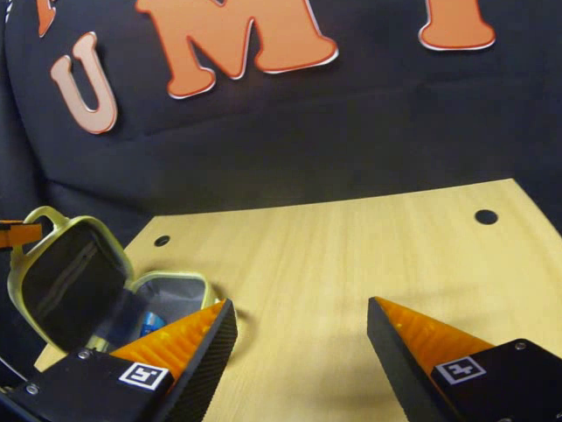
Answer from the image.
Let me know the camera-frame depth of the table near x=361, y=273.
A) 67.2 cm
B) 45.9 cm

B

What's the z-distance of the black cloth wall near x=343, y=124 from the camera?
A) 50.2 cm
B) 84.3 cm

A

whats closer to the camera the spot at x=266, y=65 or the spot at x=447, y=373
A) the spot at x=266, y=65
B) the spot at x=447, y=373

B

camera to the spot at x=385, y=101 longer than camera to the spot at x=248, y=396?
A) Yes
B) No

A

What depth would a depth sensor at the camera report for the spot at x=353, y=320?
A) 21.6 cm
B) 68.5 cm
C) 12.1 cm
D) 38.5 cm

D

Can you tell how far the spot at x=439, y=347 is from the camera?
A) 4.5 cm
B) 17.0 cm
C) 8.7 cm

C

